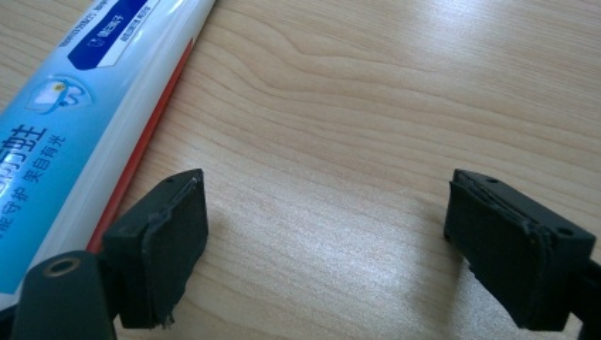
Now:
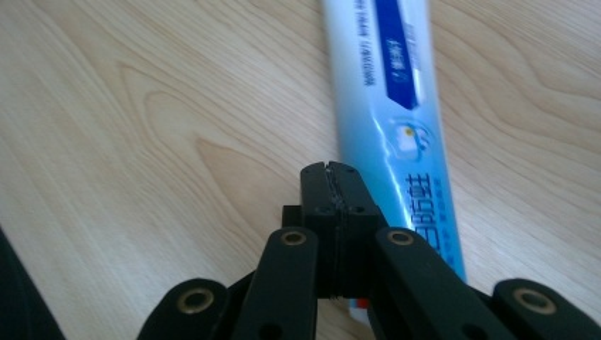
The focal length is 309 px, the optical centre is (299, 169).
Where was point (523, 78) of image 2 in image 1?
[285, 50]
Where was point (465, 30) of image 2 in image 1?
[230, 22]
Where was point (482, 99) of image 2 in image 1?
[251, 73]
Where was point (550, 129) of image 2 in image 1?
[313, 85]
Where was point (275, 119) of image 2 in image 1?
hidden
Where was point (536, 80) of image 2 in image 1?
[295, 50]
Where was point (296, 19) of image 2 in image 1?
[61, 35]
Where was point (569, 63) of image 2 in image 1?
[319, 34]
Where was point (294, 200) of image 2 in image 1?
hidden
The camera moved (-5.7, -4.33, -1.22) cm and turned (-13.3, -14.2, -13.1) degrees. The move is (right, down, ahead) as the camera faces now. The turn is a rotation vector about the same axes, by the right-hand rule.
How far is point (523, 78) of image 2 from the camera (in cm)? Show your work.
Same point in image 1: (285, 50)
Lens distortion: small
Corrected for the turn = (285, 50) rotated by (13.3, 14.2, 13.1) degrees = (407, -38)
Parallax in x = 407 - 523 = -116 px
Pixels from centre = 407 - 299 = 108 px
Depth = (focal length * move right - pixels from centre * move ahead) / parallax = (309 * (-5.7) - 108 * (-1.22)) / (-116) = (-1761.3 - (-131.76)) / (-116) = -1629.54 / (-116) = 14.0 cm
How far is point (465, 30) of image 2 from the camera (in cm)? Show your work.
Same point in image 1: (230, 22)
Lens distortion: small
Corrected for the turn = (230, 22) rotated by (13.3, 14.2, 13.1) degrees = (352, -81)
Parallax in x = 352 - 465 = -113 px
Pixels from centre = 352 - 299 = 53 px
Depth = (focal length * move right - pixels from centre * move ahead) / parallax = (309 * (-5.7) - 53 * (-1.22)) / (-113) = (-1761.3 - (-64.66)) / (-113) = -1696.64 / (-113) = 15.0 cm
